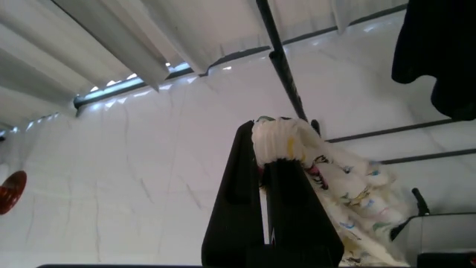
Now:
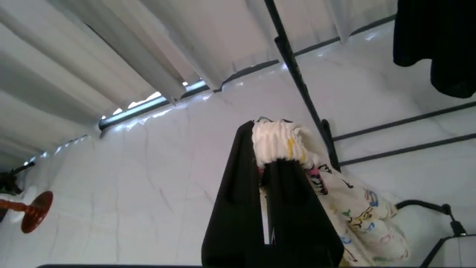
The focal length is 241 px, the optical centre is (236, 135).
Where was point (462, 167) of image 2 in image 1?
[446, 183]
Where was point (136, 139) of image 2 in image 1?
[115, 122]
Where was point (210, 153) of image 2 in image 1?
[194, 145]
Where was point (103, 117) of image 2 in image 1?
[79, 95]
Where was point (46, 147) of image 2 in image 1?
[16, 122]
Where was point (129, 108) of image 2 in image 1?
[107, 86]
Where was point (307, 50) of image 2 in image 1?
[302, 38]
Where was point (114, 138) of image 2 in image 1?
[92, 117]
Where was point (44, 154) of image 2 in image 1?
[15, 129]
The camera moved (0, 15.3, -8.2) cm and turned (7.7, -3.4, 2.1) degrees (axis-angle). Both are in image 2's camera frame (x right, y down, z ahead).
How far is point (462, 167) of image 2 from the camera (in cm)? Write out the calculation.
Same point in image 1: (446, 183)
Lens distortion: small
With the camera's turn undone = (446, 183) rotated by (-7.7, 3.4, -2.1) degrees = (483, 213)
Disparity in y = 213 - 167 = 46 px
Pixels from centre = 213 - 135 = 78 px
Depth = (focal length * move down - pixels from centre * move ahead) / disparity = (241 * 15.3 - 78 * (-8.2)) / 46 = (3687.3 - (-639.6)) / 46 = 4326.9 / 46 = 94.1 cm
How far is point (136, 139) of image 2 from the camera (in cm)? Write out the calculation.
Same point in image 1: (115, 122)
Lens distortion: small
With the camera's turn undone = (115, 122) rotated by (-7.7, 3.4, -2.1) degrees = (132, 158)
Disparity in y = 158 - 139 = 19 px
Pixels from centre = 158 - 135 = 23 px
Depth = (focal length * move down - pixels from centre * move ahead) / disparity = (241 * 15.3 - 23 * (-8.2)) / 19 = (3687.3 - (-188.6)) / 19 = 3875.9 / 19 = 204.0 cm
